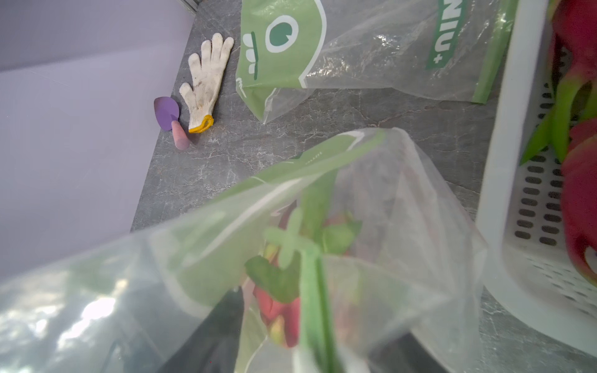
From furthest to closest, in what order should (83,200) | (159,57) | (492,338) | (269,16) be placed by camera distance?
1. (159,57)
2. (83,200)
3. (269,16)
4. (492,338)

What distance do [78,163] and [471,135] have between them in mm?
697

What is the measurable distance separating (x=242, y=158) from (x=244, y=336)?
308 millimetres

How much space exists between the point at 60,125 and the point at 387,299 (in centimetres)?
63.8

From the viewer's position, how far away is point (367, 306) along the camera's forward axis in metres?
0.091

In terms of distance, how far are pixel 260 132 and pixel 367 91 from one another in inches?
7.15

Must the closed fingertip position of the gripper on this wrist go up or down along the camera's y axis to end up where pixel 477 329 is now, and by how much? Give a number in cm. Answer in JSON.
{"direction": "down", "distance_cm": 7.8}

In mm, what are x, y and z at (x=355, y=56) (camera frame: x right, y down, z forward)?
(57, -118, 213)

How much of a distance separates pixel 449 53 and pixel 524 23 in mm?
78

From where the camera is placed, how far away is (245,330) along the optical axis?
0.099 meters

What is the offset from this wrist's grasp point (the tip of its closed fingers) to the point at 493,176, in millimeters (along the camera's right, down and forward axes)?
(116, -54, 31)

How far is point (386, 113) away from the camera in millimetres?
266

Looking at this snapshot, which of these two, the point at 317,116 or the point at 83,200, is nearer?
the point at 317,116

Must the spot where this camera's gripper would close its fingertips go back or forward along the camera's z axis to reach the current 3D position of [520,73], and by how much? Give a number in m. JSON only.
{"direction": "forward", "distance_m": 0.032}

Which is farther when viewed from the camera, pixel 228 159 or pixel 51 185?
pixel 51 185

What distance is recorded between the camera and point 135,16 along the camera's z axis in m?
0.479

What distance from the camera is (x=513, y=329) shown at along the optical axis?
18.4 cm

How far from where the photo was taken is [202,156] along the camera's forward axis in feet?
1.406

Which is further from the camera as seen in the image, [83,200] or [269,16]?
[83,200]

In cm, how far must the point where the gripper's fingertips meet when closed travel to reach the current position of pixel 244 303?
2.8

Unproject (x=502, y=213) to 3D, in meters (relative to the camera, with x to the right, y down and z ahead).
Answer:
(0.118, 0.018, 0.122)

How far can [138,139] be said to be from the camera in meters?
0.523

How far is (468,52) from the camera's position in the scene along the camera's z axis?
20.2 cm

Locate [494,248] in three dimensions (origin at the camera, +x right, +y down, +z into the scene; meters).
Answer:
(0.112, 0.036, 0.120)

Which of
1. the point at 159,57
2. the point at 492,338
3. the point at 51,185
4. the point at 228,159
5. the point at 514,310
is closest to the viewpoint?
the point at 514,310

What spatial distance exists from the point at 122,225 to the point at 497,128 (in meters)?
0.708

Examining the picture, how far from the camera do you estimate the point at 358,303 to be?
0.308ft
